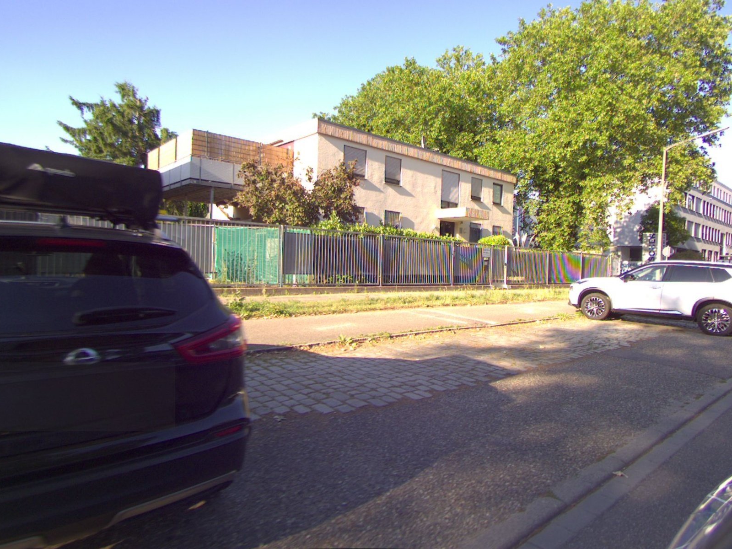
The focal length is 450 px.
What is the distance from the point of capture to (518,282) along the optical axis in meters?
23.1

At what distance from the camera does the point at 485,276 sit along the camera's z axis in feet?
79.6

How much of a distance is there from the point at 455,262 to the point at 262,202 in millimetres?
8386

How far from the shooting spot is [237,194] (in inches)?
709

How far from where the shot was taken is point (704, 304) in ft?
36.7

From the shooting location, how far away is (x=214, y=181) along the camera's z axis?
19.4m

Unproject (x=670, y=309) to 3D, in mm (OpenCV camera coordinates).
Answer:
(7612, 852, 11514)

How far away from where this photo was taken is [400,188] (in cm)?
2408

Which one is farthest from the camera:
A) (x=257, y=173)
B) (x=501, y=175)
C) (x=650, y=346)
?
(x=501, y=175)

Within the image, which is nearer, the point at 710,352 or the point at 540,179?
the point at 710,352

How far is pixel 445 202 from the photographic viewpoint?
27.1 m

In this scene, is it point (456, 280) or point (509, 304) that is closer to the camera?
point (509, 304)

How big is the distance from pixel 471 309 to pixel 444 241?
7.50 m

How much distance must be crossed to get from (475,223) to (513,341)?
21062 millimetres

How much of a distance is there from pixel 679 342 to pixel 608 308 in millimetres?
3570

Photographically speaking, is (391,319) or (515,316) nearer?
(391,319)

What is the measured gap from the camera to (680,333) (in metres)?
10.2

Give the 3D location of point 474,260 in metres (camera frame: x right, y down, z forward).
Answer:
(4.85, -0.61, 20.44)

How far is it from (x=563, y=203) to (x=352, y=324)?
88.5 ft

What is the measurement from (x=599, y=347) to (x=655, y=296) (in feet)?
15.4

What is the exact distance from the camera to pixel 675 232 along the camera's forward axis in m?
39.6

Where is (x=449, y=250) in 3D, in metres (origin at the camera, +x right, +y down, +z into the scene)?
(3.55, -0.95, 19.23)

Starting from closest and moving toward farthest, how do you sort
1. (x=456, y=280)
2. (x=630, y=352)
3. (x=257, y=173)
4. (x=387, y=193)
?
(x=630, y=352) < (x=257, y=173) < (x=456, y=280) < (x=387, y=193)
